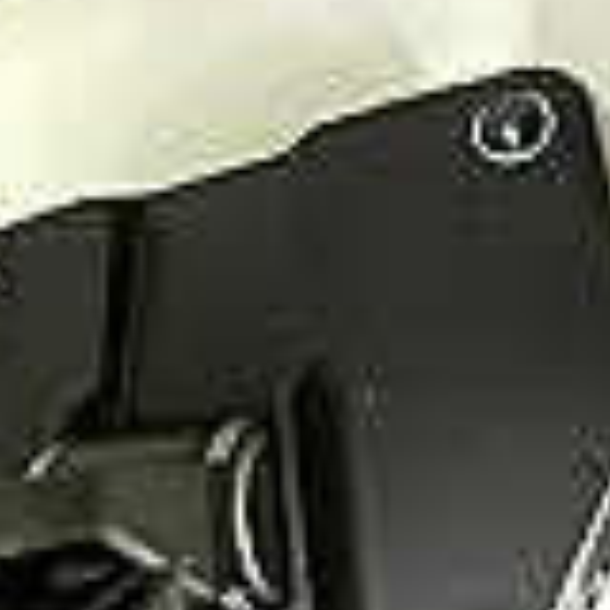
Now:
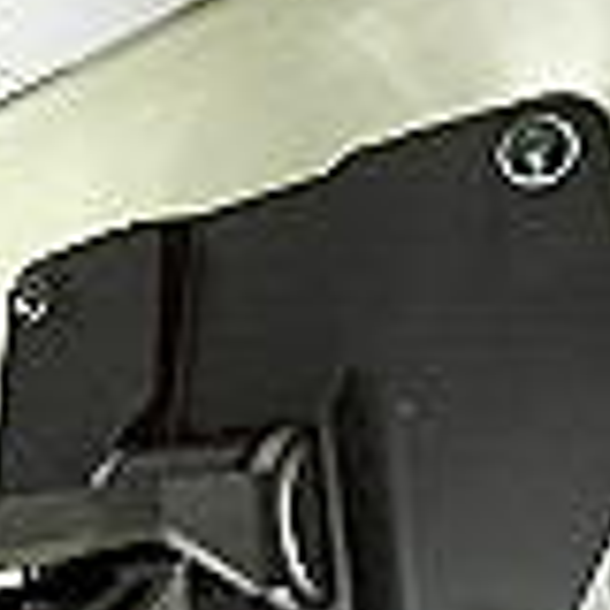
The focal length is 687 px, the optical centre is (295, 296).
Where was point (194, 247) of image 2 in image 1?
[147, 226]
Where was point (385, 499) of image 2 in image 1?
[347, 495]
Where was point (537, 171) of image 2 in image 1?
[513, 147]
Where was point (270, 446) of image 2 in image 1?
[225, 436]
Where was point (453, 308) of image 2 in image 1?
[422, 292]
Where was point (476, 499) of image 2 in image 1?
[444, 495]
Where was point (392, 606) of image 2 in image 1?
[354, 609]
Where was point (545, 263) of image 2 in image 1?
[519, 244]
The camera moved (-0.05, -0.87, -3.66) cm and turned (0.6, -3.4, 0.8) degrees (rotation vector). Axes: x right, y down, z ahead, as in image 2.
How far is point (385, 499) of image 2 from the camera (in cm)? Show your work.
In image 1: (347, 495)
Lens distortion: small
Corrected for the turn = (347, 495) rotated by (-0.6, 3.4, -0.8) degrees = (391, 503)
Shift in x = 391 - 385 = 6 px, too small to triangulate
Estimated depth ~ 48.7 cm
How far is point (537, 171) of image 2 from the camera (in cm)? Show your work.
In image 1: (513, 147)
Lens distortion: small
Corrected for the turn = (513, 147) rotated by (-0.6, 3.4, -0.8) degrees = (556, 148)
Shift in y = 148 - 171 = -23 px
Pixels from centre = 148 - 296 = -148 px
Depth = (focal length * move down - pixels from centre * move ahead) / shift = (687 * (-0.87) - (-148) * (-3.66)) / (-23) = (-597.69 - 541.68) / (-23) = -1139.37 / (-23) = 49.5 cm
